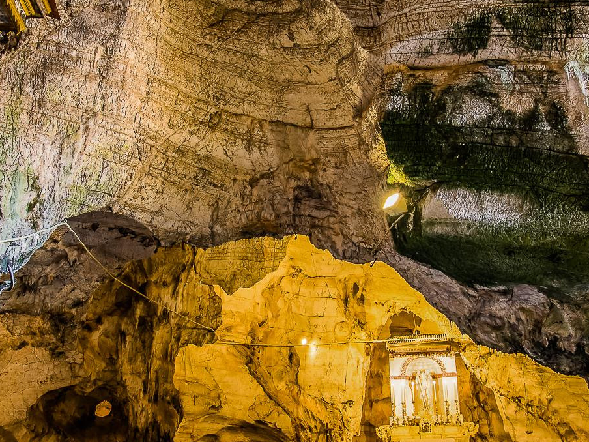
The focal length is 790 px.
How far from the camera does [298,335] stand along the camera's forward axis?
2038cm

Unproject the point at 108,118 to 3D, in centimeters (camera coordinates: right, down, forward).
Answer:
(-245, -134, 1010)

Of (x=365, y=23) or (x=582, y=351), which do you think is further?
(x=582, y=351)

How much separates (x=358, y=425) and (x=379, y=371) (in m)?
4.36

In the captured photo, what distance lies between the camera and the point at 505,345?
12.6 metres

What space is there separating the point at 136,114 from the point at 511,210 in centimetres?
500

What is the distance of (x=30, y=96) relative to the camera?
926 centimetres

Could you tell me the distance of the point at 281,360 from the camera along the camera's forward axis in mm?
19974

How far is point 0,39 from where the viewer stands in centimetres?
868

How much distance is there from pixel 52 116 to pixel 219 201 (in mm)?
3363

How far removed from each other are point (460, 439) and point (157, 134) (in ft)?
52.6

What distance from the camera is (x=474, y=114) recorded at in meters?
9.53

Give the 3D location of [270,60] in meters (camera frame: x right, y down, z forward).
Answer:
(-0.35, -2.30, 11.22)

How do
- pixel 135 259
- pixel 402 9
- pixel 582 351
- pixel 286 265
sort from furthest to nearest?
pixel 286 265 → pixel 135 259 → pixel 582 351 → pixel 402 9

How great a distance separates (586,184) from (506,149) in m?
1.02

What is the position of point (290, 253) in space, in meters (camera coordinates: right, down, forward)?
(-0.12, 0.80, 19.38)

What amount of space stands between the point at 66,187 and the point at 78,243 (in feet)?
13.7

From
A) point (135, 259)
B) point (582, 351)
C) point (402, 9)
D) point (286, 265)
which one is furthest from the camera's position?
point (286, 265)

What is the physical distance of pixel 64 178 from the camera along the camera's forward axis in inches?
398

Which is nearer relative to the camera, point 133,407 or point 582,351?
point 582,351

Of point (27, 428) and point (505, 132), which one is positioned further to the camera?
point (27, 428)

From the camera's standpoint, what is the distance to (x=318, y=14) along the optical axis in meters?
10.7

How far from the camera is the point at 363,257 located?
12.9 m
